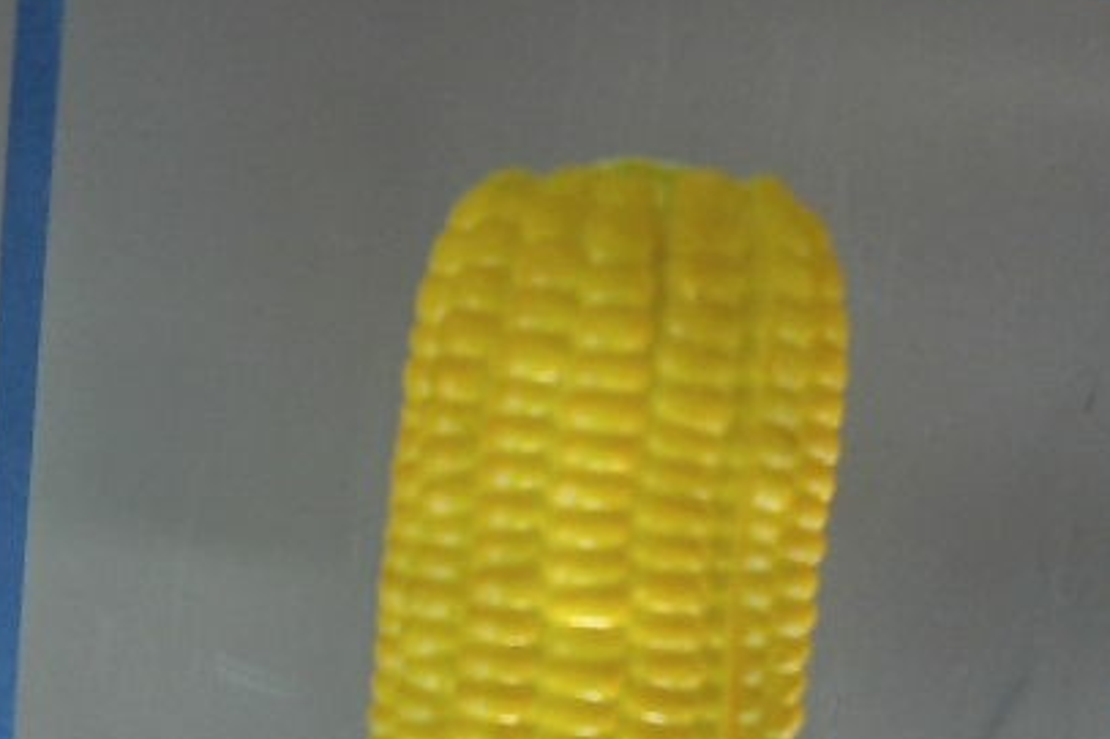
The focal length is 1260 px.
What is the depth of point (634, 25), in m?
0.239
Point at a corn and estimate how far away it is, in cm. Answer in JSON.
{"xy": [612, 489], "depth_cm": 12.7}
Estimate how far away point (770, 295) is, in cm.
12.9
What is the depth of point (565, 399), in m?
0.128
